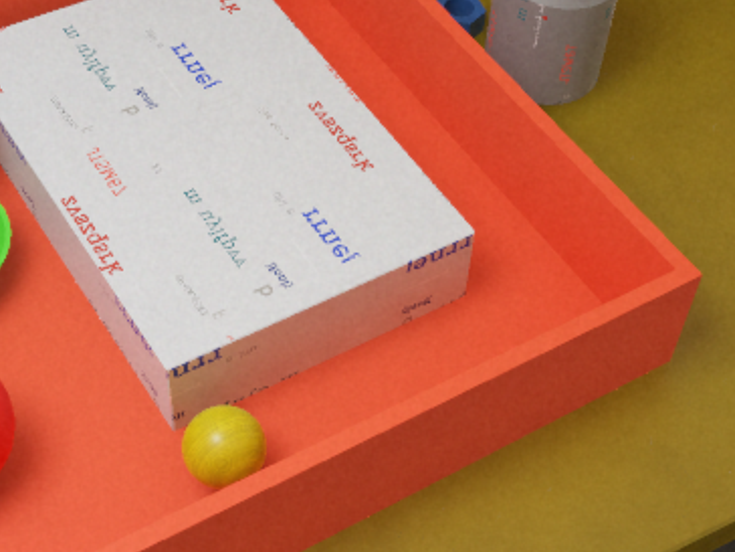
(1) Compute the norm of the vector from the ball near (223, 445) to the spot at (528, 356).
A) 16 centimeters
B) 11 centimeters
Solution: A)
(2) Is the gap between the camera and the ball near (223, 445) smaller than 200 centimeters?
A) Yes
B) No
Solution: A)
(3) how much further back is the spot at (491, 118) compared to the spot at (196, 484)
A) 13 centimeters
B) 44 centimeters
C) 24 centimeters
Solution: A)
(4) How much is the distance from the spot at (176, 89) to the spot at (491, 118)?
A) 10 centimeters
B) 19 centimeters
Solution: B)
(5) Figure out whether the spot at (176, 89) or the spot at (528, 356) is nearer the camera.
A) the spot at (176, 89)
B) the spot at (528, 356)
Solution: B)
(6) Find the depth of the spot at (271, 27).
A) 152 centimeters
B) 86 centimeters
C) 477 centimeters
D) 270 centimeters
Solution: B)
